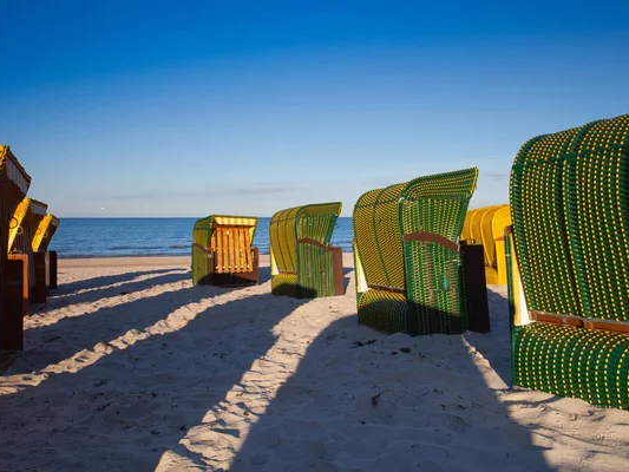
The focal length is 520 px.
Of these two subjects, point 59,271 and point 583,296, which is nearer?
point 583,296

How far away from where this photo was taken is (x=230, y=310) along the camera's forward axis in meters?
9.01

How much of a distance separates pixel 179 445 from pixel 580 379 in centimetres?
266

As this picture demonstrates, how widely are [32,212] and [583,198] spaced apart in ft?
34.7

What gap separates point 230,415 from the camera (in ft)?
12.6

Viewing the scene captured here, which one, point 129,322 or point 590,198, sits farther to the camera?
point 129,322

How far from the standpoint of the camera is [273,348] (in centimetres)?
609

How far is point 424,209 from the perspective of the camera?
19.7 ft

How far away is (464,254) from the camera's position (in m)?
6.17

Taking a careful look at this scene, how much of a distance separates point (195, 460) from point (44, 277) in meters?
8.51

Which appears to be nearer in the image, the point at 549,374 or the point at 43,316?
the point at 549,374

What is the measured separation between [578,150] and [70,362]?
5.24 metres

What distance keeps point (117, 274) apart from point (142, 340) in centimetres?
1346

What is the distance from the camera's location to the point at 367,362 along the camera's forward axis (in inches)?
202

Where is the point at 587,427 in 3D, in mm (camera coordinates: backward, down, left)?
(-3145, 1138, -1616)

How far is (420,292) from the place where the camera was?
5974 millimetres

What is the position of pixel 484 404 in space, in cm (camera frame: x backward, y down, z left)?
(-375, 120, -121)

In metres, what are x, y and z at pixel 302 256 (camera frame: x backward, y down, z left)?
(-10.39, 0.41, 0.24)

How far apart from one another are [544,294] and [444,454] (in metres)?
1.63

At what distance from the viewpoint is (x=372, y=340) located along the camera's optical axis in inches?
242

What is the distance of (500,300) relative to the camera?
8.76m

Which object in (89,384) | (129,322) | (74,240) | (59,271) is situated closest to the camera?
(89,384)

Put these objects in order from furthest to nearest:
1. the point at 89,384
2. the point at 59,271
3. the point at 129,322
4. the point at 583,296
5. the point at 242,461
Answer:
the point at 59,271 → the point at 129,322 → the point at 89,384 → the point at 583,296 → the point at 242,461
